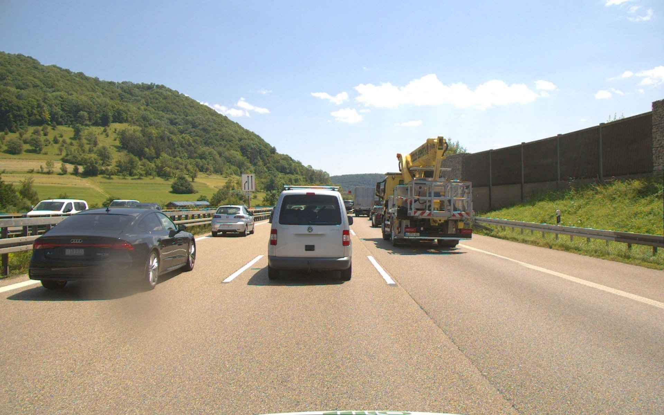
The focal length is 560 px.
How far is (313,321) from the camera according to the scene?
7415 mm

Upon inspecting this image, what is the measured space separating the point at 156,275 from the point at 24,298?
7.12 ft

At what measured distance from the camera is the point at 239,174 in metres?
52.7

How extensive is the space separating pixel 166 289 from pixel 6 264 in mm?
5052

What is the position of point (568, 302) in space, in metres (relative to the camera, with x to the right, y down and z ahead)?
(3.71, 1.50, 8.97)

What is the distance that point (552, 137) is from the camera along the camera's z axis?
36698mm

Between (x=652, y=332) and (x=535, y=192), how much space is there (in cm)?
3378

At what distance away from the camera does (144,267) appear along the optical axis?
31.3ft

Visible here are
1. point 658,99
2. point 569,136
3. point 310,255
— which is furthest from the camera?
point 569,136

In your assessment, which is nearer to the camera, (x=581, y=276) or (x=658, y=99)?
(x=581, y=276)

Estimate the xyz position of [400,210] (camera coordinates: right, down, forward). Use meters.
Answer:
(2.28, 0.21, 20.05)

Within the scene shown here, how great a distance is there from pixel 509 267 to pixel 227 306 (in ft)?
27.0

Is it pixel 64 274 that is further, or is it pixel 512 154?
pixel 512 154

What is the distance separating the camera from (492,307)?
8.49 metres

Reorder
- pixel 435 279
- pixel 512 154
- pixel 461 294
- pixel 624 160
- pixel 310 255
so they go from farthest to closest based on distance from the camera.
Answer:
pixel 512 154, pixel 624 160, pixel 435 279, pixel 310 255, pixel 461 294

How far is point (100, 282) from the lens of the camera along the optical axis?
8.59 m

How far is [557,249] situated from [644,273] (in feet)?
23.7

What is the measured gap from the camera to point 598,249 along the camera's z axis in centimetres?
1785

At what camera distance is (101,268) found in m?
8.53

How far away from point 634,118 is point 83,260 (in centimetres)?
2733

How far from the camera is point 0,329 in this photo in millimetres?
6759

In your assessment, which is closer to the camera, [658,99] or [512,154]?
[658,99]

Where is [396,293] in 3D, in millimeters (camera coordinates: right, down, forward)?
(1044, 1499, 9827)
